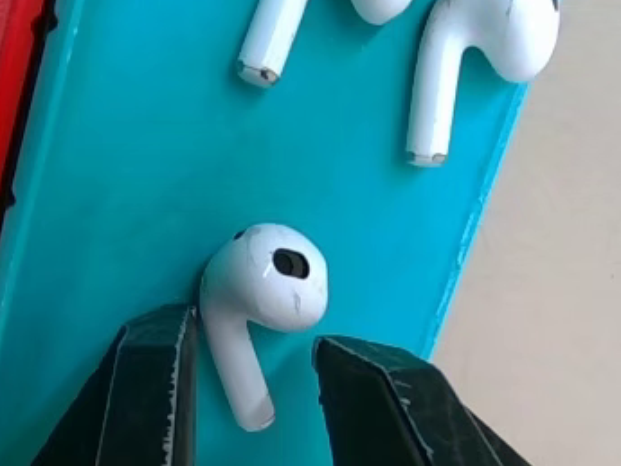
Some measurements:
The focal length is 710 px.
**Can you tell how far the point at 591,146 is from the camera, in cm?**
13.7

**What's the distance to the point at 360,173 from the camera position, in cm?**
11.5

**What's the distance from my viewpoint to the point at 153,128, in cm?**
9.4

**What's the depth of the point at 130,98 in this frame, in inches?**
3.6

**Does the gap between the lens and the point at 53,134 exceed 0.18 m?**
no

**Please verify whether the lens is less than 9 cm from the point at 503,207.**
no

